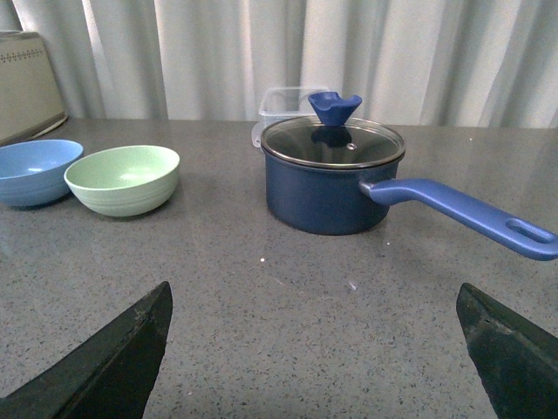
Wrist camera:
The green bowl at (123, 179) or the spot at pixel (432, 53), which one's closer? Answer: The green bowl at (123, 179)
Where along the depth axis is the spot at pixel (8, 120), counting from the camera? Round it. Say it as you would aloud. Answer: Sixty-two centimetres
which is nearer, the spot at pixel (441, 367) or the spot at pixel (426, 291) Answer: The spot at pixel (441, 367)
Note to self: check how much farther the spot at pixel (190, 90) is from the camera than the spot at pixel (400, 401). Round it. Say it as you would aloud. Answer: Fifty-three centimetres
